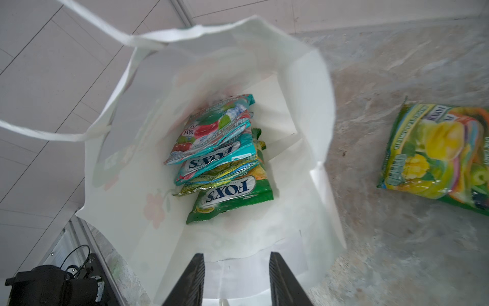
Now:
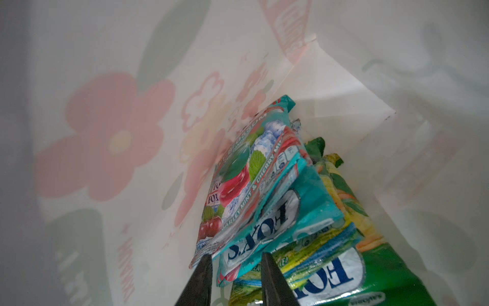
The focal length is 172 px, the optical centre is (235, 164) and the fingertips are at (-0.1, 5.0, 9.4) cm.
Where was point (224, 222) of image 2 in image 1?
[194, 146]
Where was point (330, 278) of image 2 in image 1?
[239, 190]
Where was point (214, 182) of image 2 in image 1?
[191, 124]
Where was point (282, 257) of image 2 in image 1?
[221, 171]
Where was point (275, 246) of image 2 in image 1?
[220, 162]
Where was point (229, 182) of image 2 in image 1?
[203, 126]
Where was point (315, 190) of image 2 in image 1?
[247, 142]
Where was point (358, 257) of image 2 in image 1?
[254, 181]
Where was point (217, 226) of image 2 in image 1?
[188, 147]
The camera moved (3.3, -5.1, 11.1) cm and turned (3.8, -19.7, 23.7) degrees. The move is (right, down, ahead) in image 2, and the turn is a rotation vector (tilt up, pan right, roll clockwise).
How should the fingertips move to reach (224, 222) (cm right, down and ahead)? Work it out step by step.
Same point in image 1: (194, 146)
Lens distortion: small, but non-square pixels can throw off triangulation
Depth by eye: about 14.9 cm
Right of the camera: about -1.0 cm
Down from the camera: about 4.7 cm
From the fingertips = (right, down, depth) - fingertips = (-1.0, 4.7, 14.9) - (-0.1, 5.0, 9.4) = (-0.9, -0.3, 5.5) cm
Would closing now pinch that exact spot? no
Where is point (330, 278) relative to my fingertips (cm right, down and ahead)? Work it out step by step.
Same point in image 1: (239, 190)
Lens distortion: small
With the camera's turn undone = (239, 190) rotated by (-3.8, 19.7, -23.7) degrees = (314, 187)
Parallax in y = 187 - 278 = -91 px
Pixels from centre = 187 - 164 = 23 px
Depth = (focal length * move down - pixels from centre * move ahead) / parallax = (172 * (-5.1) - 23 * 11.1) / (-91) = (-877.2 - 255.3) / (-91) = -1132.5 / (-91) = 12.4 cm
Right of the camera: about 6.9 cm
Down from the camera: about 7.7 cm
From the fingertips = (right, down, depth) - fingertips = (6.9, 7.7, 12.4) - (-0.1, 5.0, 9.4) = (7.0, 2.7, 3.0) cm
Would closing now pinch that exact spot? no
